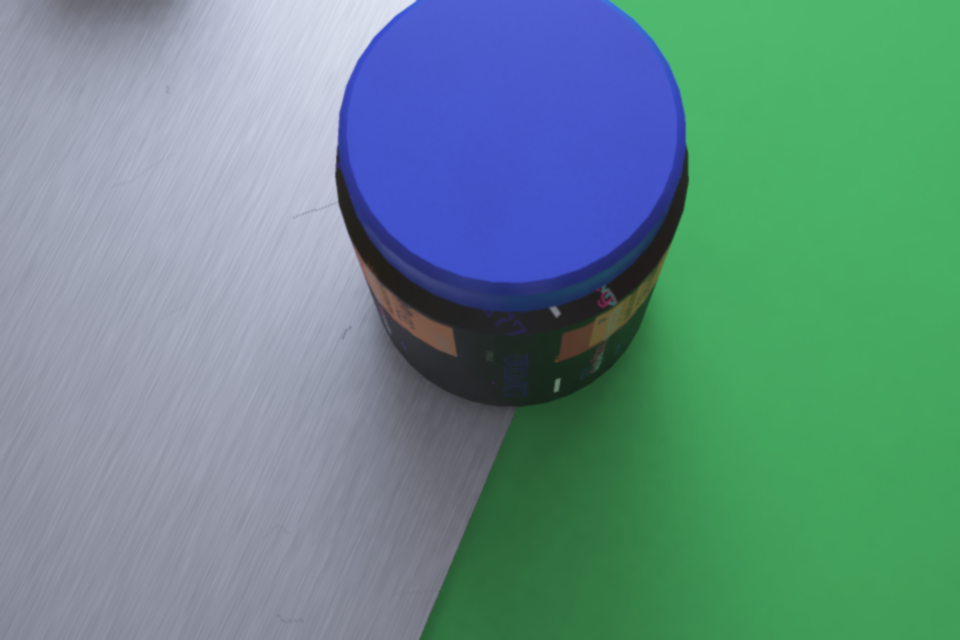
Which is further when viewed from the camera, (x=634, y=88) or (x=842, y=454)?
(x=842, y=454)

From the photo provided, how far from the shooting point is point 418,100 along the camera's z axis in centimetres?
24.4

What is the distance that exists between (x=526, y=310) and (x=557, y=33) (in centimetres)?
5.5

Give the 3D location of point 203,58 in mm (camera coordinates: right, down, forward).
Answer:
(-79, -75, 357)

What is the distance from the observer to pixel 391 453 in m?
0.325

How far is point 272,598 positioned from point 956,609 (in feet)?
0.566

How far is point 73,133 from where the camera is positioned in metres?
0.352

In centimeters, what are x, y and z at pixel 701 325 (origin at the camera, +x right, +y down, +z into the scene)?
(6.0, 0.1, 33.5)

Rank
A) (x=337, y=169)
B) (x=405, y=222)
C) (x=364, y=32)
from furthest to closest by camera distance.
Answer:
(x=364, y=32) > (x=337, y=169) > (x=405, y=222)

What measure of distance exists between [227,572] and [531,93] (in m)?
0.151

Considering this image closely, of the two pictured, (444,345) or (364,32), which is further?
(364,32)

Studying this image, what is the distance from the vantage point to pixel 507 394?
0.307 metres

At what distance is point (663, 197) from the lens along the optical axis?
238 mm

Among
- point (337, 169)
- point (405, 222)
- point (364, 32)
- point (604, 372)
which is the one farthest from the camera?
point (364, 32)

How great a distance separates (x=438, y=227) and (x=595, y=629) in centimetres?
12.9

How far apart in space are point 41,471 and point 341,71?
0.448 ft

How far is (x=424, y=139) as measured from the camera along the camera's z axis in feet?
0.793

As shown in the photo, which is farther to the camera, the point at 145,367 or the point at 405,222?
the point at 145,367

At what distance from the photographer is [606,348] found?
0.958 feet

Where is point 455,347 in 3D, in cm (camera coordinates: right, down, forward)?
(-0.5, 0.6, 27.0)

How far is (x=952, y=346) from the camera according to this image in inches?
13.05

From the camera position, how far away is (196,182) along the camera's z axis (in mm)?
347

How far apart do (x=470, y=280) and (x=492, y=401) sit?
0.286 feet
